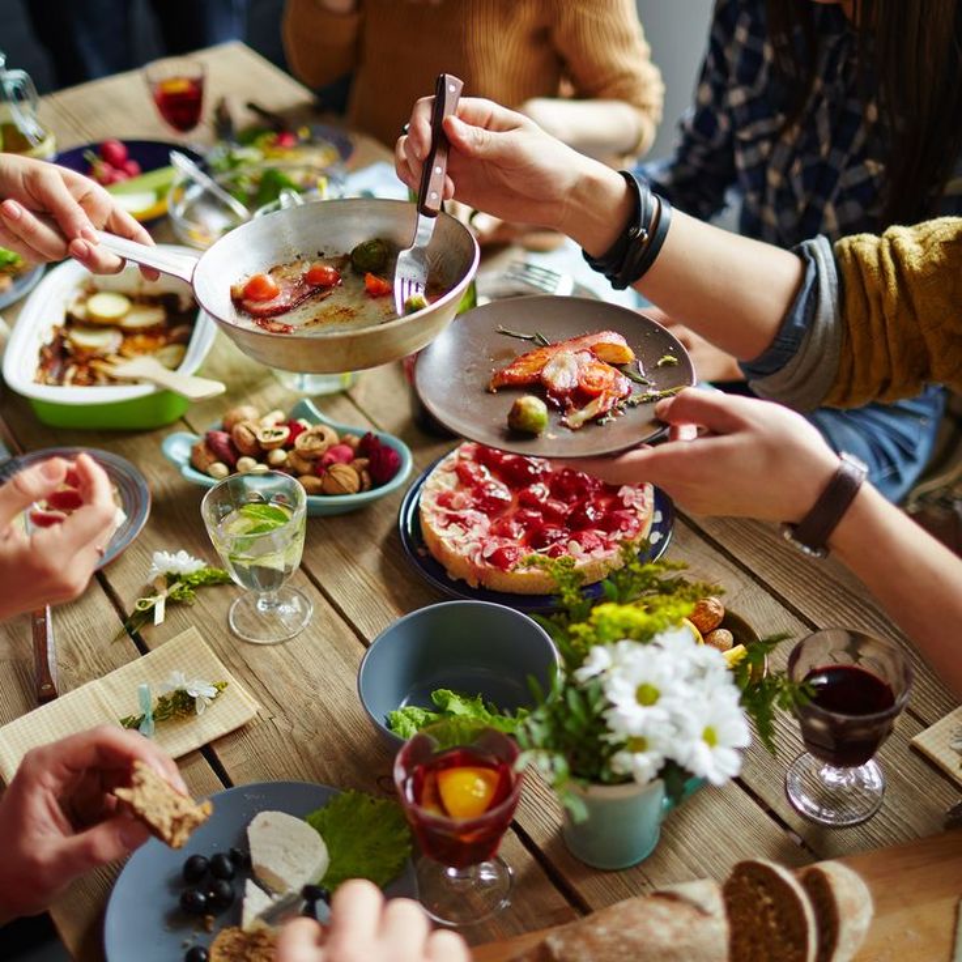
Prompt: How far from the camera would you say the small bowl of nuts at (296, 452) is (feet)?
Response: ~5 ft.

